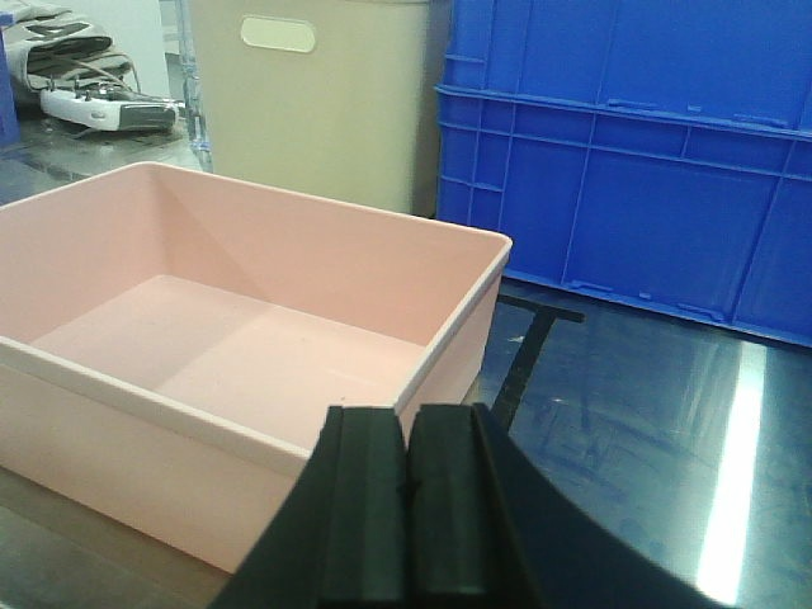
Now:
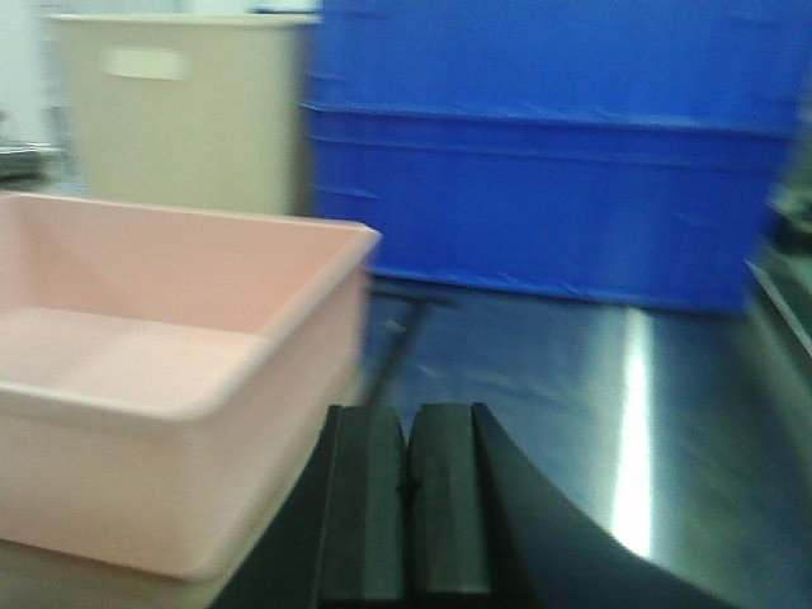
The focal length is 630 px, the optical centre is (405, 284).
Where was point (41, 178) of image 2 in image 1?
[167, 133]
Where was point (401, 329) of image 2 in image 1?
[522, 341]
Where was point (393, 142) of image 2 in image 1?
[530, 135]
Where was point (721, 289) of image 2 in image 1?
out of view
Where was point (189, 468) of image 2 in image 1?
hidden
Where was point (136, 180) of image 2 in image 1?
[257, 154]
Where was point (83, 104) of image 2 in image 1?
[211, 73]
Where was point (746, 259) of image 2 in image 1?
out of view
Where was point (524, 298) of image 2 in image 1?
[658, 318]
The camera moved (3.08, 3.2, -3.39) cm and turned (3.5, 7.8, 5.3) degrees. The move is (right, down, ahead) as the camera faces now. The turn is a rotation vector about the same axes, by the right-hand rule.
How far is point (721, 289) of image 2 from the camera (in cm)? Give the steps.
In image 1: out of view, so can't triangulate
Depth ≈ 54.5 cm
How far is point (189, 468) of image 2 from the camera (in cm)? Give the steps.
In image 1: hidden, so can't triangulate
Depth ≈ 27.1 cm
